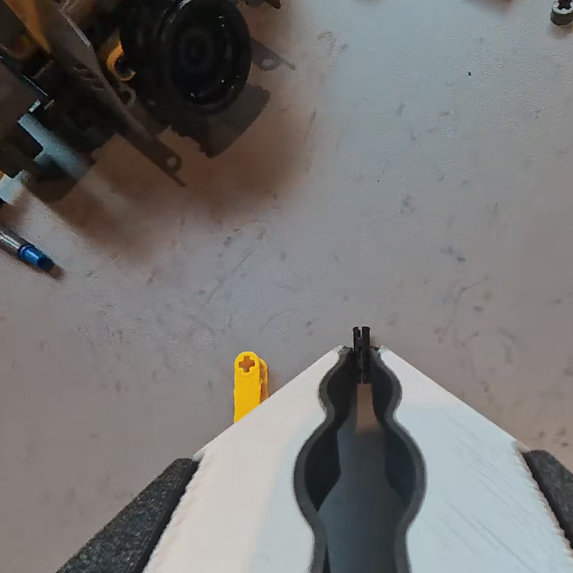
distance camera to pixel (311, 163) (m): 0.187
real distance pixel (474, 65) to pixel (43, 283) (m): 0.159
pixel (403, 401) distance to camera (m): 0.107
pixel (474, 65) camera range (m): 0.183
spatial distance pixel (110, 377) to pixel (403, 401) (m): 0.105
